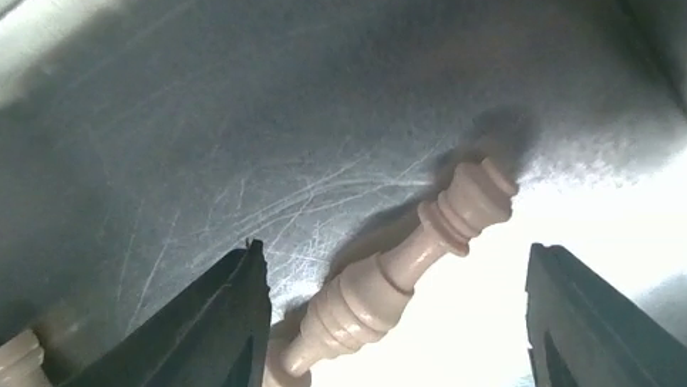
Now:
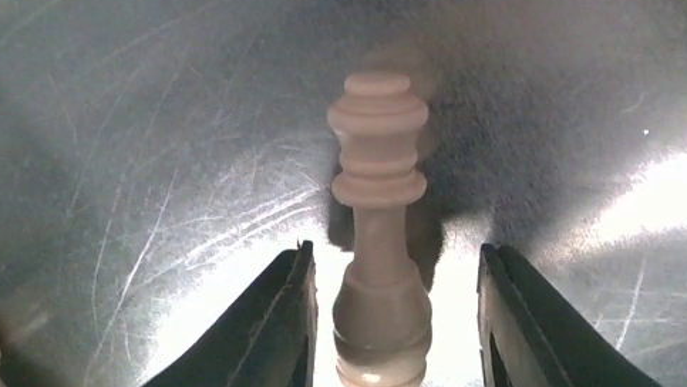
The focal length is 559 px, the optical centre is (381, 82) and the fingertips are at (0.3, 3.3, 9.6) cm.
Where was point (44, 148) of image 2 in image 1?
[83, 181]
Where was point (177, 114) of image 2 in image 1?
[184, 149]
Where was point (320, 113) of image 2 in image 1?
[290, 143]
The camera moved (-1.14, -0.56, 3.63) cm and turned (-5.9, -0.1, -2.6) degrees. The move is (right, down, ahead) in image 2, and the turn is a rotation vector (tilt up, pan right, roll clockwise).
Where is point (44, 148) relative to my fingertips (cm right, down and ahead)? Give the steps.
In image 1: (83, 181)
Lens distortion: small
Corrected for the turn = (83, 181) rotated by (5.9, 0.1, 2.6) degrees = (85, 109)
Disparity in x = 85 - 44 = 41 px
Pixels from centre = 85 - 381 = -296 px
Depth = (focal length · move right - pixels from centre · move ahead) / disparity = (559 · (-1.14) - (-296) · 3.63) / 41 = (-637.26 - (-1074.48)) / 41 = 437.22 / 41 = 10.7 cm
Right of the camera = (x - centre x) · depth / focal length = (44 - 381) · 10.7 / 559 = -6.5 cm
Down from the camera = (y - centre y) · depth / focal length = (148 - 82) · 10.7 / 559 = 1.3 cm
From the fingertips = (right, down, depth) - fingertips = (-6.5, 1.3, 10.7) - (0.3, 3.3, 9.6) = (-6.8, -2.0, 1.1) cm
Would the fingertips close on that exact spot? no
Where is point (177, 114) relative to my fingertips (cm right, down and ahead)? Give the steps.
In image 1: (184, 149)
Lens distortion: small
Corrected for the turn = (184, 149) rotated by (5.9, 0.1, 2.6) degrees = (185, 82)
Disparity in y = 82 - 114 = -32 px
Pixels from centre = 82 - 82 = 0 px
Depth = (focal length · move down - pixels from centre · move ahead) / disparity = (559 · (-0.56) - 0 · 3.63) / (-32) = (-313.04 - 0) / (-32) = -313.04 / (-32) = 9.8 cm
Right of the camera = (x - centre x) · depth / focal length = (177 - 381) · 9.8 / 559 = -3.6 cm
Down from the camera = (y - centre y) · depth / focal length = (114 - 82) · 9.8 / 559 = 0.6 cm
From the fingertips = (right, down, depth) - fingertips = (-3.6, 0.6, 9.8) - (0.3, 3.3, 9.6) = (-3.9, -2.7, 0.2) cm
Would the fingertips close on that exact spot? no
